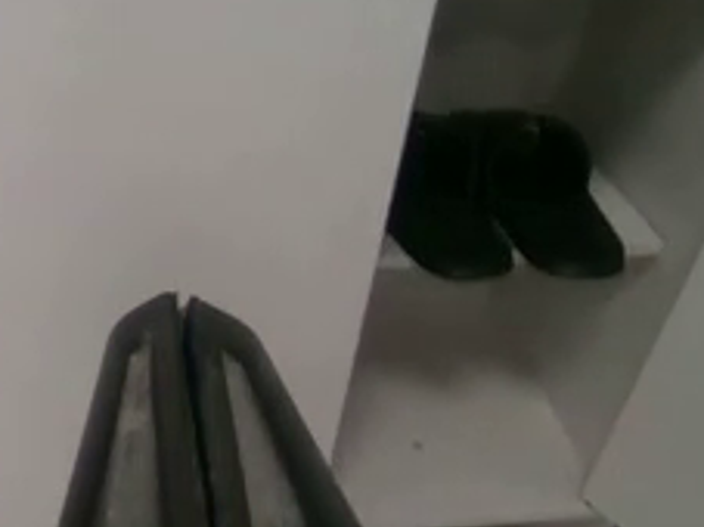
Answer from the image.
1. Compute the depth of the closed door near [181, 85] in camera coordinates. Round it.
I'd say 55 cm.
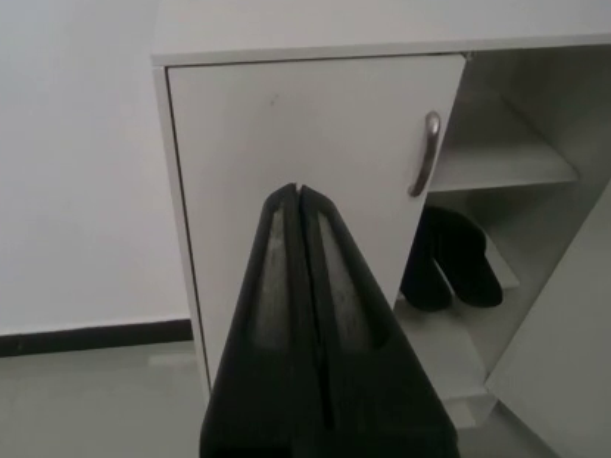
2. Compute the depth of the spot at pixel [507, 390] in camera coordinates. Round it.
I'd say 89 cm.
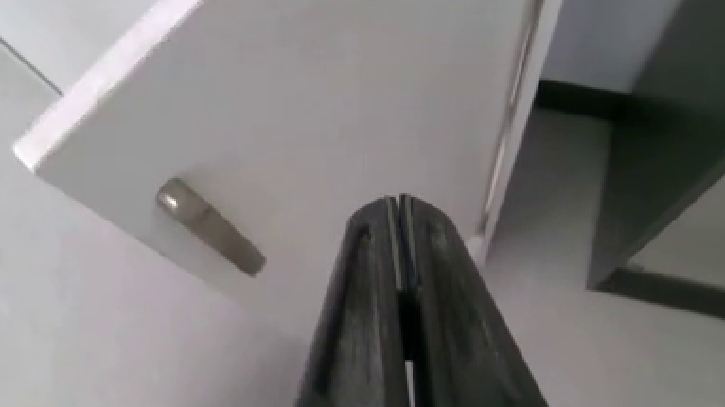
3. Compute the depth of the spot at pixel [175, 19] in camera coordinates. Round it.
I'd say 24 cm.
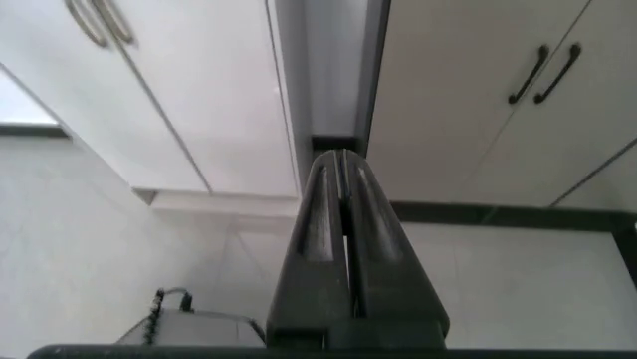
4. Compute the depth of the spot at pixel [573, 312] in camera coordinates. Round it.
I'd say 96 cm.
